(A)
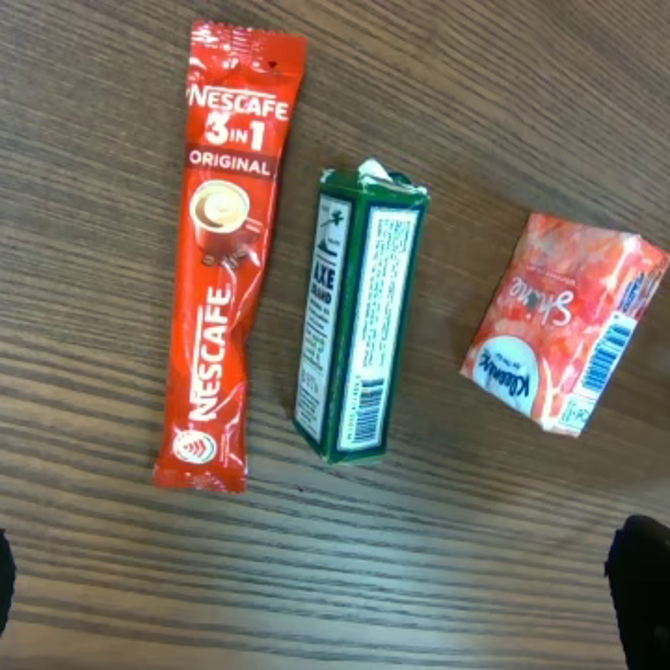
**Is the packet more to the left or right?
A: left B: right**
B: right

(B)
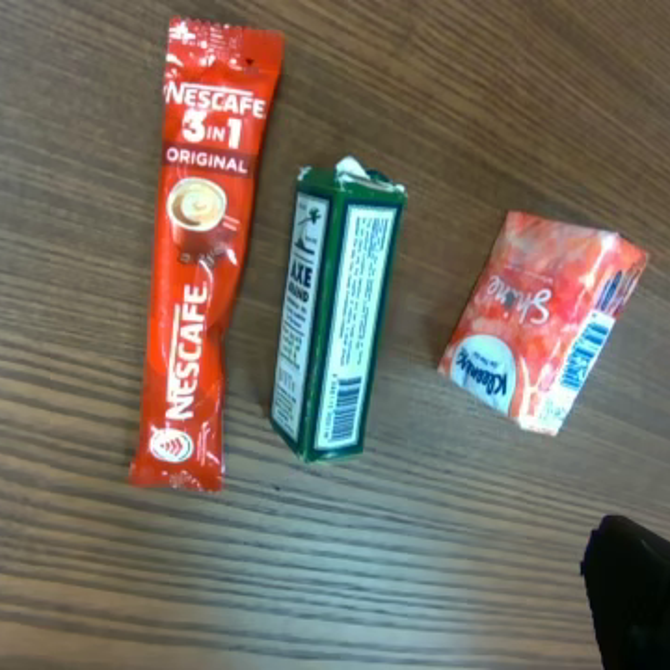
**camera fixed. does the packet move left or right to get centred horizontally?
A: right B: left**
B: left

